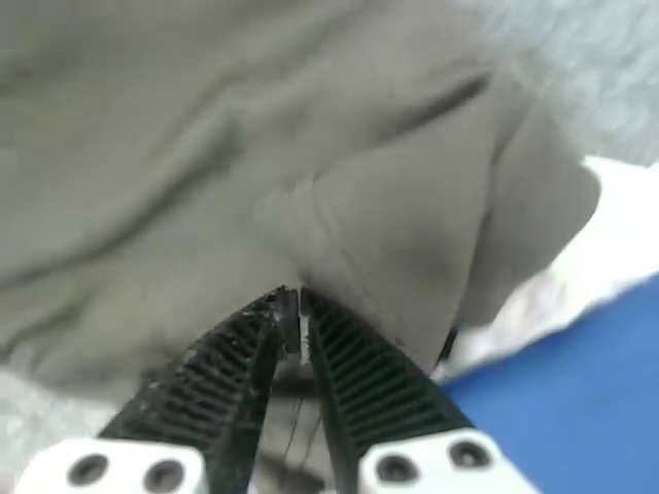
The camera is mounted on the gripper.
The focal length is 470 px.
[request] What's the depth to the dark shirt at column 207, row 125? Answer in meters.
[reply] 0.132 m
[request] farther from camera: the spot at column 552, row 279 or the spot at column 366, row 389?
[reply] the spot at column 552, row 279
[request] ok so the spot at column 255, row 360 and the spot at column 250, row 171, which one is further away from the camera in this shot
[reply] the spot at column 250, row 171
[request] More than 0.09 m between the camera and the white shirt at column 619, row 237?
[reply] yep
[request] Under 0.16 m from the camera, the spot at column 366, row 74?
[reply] yep
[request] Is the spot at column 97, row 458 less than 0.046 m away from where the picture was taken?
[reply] nope
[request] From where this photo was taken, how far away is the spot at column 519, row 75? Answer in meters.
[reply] 0.117 m
